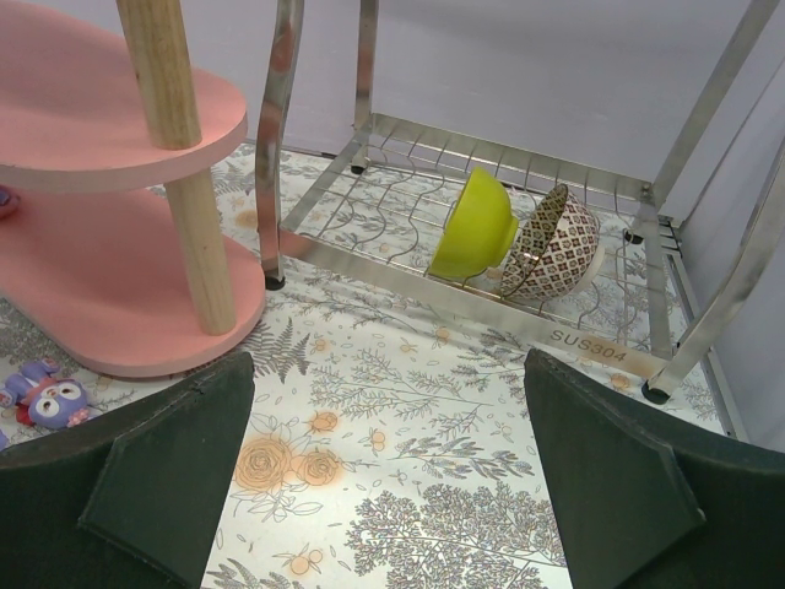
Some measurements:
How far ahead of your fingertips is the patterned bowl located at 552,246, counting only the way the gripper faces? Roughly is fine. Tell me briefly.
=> Roughly 21 cm.
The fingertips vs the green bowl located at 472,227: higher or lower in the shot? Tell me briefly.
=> In the shot, the fingertips appear lower than the green bowl located at 472,227.
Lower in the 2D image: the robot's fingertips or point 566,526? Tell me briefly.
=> In the 2D image, point 566,526 appears lower than the robot's fingertips.
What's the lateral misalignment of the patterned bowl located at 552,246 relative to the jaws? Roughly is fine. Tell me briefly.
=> Should be 13 cm to the right.
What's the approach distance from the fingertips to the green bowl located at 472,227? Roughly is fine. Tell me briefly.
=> Roughly 23 cm ahead of the tips.
